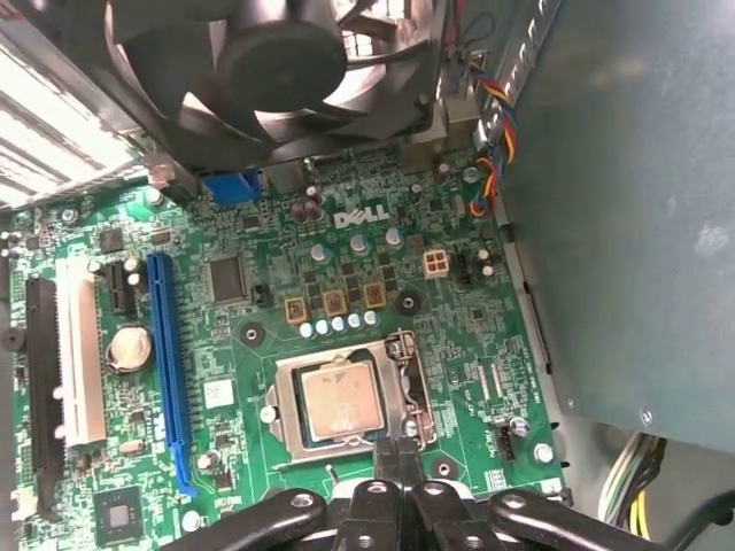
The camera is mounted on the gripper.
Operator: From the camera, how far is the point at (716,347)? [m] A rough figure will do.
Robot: about 0.10 m
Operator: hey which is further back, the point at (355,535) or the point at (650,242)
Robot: the point at (650,242)
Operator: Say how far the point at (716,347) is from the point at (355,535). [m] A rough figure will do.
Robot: about 0.09 m
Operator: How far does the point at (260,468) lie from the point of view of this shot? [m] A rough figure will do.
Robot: about 0.20 m
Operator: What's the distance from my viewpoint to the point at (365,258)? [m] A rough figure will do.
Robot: about 0.22 m
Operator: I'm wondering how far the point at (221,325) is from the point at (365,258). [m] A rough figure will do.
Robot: about 0.08 m
